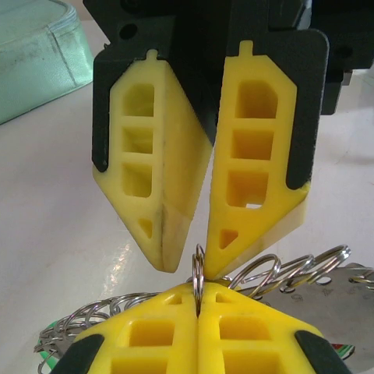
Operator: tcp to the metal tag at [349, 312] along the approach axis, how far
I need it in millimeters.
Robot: Approx. 15 millimeters
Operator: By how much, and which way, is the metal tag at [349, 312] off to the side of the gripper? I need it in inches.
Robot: 2.3 inches to the right
